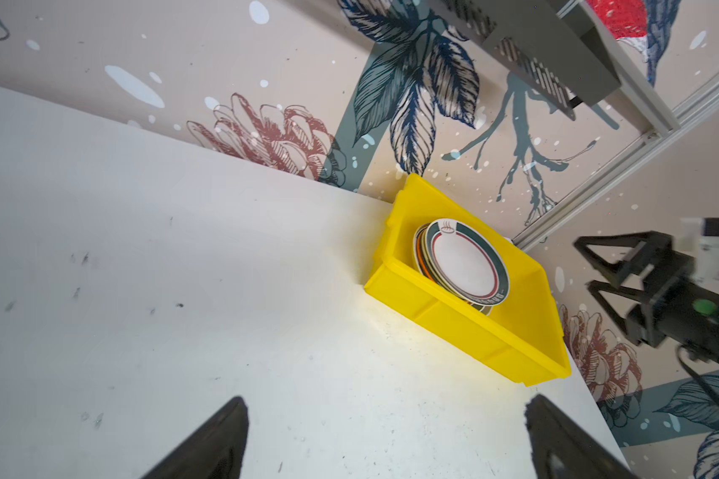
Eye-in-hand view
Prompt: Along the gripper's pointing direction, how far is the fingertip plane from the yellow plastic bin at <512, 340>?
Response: 10.5 inches

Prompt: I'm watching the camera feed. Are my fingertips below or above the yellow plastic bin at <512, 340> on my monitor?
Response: below

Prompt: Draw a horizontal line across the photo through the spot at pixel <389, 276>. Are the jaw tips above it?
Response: no

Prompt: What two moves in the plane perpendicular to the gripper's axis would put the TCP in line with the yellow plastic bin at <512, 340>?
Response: right 7.8 inches, down 8.9 inches

